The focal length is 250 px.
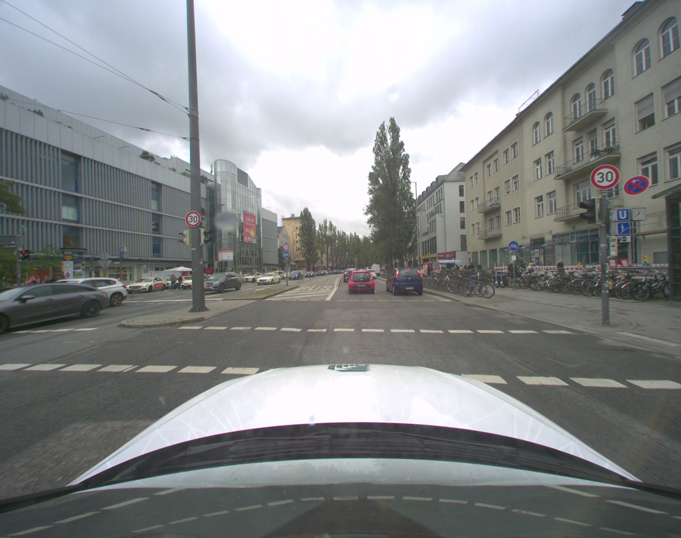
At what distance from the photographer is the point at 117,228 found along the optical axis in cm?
3774

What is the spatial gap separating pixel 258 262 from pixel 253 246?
419 centimetres

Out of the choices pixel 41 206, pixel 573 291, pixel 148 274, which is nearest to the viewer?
pixel 573 291

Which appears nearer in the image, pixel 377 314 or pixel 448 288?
pixel 377 314

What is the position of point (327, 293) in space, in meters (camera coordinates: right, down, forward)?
(-1.17, 1.69, 16.87)

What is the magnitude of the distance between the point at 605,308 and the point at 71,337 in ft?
50.7

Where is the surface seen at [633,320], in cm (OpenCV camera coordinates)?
(725, 133, 641)

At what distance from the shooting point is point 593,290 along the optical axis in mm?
10810

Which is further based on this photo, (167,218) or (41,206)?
(167,218)

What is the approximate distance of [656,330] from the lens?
5.54 m

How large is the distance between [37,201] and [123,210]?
9.03m

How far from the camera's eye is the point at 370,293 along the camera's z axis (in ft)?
53.6

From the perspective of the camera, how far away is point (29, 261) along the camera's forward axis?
1295cm

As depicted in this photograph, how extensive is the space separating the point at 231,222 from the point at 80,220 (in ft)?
75.9

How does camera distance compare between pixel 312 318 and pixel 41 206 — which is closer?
pixel 312 318

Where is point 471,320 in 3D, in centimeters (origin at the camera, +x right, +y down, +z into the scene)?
(356, 149, 720)

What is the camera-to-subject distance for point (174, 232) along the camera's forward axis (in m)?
47.0

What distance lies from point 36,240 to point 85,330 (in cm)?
3559

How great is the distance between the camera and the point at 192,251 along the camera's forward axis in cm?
5083

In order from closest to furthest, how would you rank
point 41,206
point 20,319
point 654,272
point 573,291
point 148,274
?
point 20,319 < point 654,272 < point 573,291 < point 41,206 < point 148,274

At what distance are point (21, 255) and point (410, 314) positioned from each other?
19.2 metres

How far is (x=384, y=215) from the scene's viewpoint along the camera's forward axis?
48.6 metres

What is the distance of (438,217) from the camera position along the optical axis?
5315 centimetres
